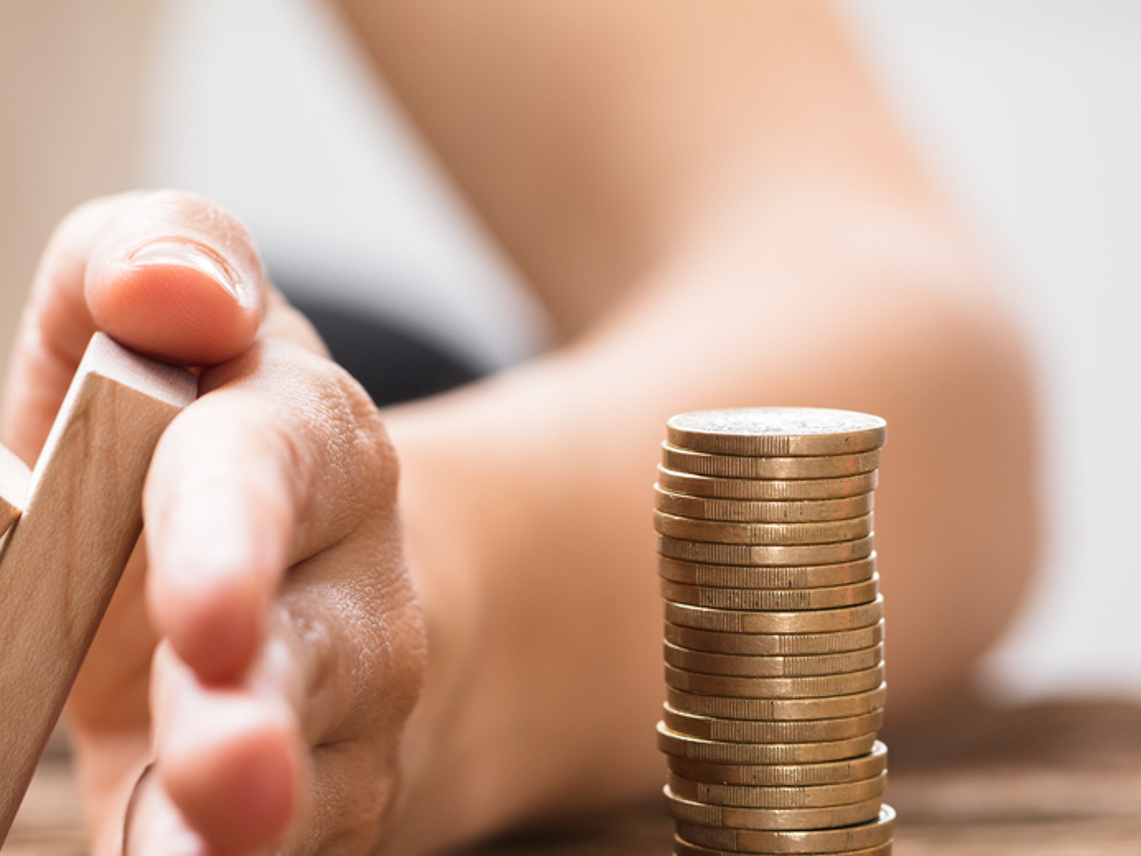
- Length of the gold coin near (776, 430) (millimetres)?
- It's 22 millimetres long.
